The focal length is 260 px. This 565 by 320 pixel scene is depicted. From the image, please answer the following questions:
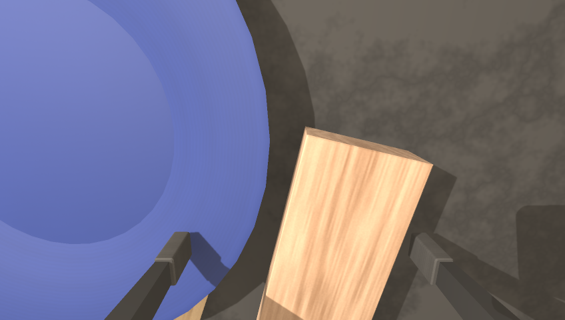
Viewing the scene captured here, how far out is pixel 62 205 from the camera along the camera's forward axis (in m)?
0.132

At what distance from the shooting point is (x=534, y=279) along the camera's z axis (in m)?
0.132

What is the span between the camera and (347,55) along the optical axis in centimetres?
11.1

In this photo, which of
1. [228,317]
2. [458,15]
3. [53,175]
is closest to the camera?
[458,15]

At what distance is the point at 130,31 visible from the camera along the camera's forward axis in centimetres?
10.9

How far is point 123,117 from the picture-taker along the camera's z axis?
0.118m

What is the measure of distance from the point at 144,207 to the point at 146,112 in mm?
47

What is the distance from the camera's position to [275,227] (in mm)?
134

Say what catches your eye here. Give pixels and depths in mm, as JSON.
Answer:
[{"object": "plate", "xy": [124, 150], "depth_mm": 122}, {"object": "block", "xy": [341, 228], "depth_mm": 105}]

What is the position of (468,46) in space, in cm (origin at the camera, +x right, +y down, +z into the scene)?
(7.6, -4.6, 10.8)

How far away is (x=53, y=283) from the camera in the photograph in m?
0.135

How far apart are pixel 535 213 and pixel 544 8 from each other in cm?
8.8

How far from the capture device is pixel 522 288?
134 mm

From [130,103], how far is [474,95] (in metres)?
0.149

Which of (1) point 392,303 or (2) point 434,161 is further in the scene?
(1) point 392,303

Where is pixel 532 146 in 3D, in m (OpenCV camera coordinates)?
(0.110, -0.006, 0.116)

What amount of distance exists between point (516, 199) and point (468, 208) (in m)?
0.021

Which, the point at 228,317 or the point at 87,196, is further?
the point at 228,317
